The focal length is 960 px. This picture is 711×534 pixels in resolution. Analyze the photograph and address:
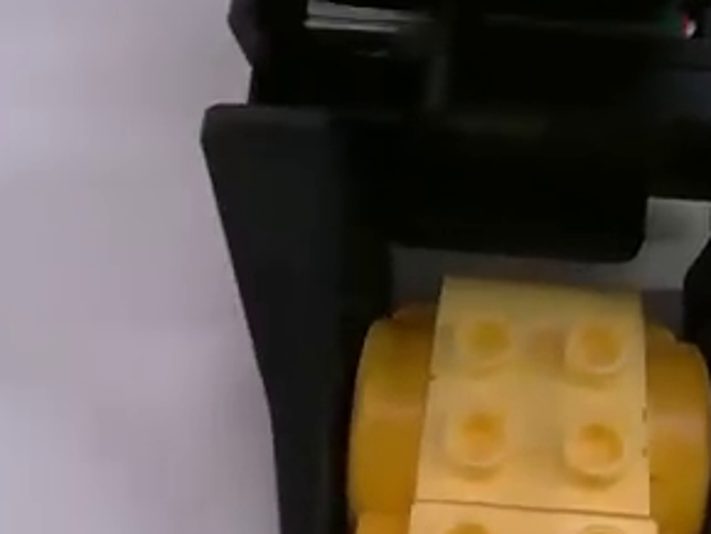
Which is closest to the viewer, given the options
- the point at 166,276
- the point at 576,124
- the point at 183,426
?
the point at 576,124

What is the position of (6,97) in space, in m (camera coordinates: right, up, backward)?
(-0.083, 0.041, -0.247)

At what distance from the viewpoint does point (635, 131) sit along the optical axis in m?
0.134

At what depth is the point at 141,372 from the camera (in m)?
0.192

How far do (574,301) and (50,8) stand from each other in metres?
0.182

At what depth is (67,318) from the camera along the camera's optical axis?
202mm

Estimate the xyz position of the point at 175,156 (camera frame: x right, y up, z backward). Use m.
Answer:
(-0.040, 0.025, -0.230)

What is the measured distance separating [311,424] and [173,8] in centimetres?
15.9

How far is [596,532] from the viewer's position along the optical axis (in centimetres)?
12.3

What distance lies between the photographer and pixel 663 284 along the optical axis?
0.651 feet

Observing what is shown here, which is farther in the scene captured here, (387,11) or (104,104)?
(104,104)

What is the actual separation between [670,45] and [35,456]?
0.130 m

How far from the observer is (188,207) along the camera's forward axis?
220 mm

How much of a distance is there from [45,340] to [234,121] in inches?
3.10

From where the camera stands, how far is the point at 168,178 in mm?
226

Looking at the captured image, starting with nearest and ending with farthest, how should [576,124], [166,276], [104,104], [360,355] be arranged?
[576,124], [360,355], [166,276], [104,104]

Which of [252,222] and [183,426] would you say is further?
[183,426]

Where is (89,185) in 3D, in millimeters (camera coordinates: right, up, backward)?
(-58, 18, -225)

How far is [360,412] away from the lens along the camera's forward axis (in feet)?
0.488

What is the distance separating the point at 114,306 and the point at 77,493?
4.1cm

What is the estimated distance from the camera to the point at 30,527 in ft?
0.567

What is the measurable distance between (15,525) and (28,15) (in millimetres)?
148

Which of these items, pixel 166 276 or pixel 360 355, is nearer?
pixel 360 355
